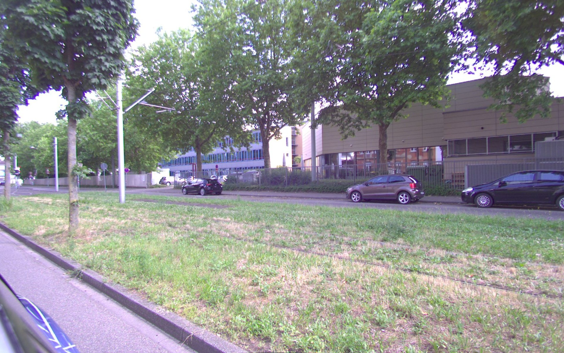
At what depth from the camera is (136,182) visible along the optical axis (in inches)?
1664

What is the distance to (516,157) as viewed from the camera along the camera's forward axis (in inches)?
675

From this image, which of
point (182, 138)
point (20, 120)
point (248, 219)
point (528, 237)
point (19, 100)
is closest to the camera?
point (528, 237)

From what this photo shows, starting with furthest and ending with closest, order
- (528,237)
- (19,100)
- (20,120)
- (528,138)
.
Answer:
(528,138)
(20,120)
(19,100)
(528,237)

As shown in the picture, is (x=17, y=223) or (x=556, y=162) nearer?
(x=17, y=223)

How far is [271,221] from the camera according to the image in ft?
27.6

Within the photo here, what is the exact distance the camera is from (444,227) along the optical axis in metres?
7.30

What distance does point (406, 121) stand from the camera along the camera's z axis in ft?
83.1

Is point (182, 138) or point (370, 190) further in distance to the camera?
point (182, 138)

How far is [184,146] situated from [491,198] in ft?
97.3

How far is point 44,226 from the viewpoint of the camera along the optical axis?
8.96m

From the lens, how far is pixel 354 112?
23.7m

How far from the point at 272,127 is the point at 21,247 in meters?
25.0

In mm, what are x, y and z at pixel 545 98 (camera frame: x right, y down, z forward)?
(9937, -2748, 10849)

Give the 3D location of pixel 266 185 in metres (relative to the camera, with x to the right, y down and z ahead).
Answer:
(-0.98, 0.87, 26.49)

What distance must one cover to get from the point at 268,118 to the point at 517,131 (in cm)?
1777

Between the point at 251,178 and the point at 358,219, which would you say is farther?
the point at 251,178

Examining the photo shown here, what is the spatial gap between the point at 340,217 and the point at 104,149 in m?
41.1

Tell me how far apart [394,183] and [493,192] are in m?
3.92

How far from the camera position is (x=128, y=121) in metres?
32.7

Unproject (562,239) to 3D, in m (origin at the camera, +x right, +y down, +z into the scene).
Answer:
(5.25, 1.15, 5.40)

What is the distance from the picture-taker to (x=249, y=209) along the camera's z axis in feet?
40.5

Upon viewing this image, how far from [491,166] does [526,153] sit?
3.40 meters
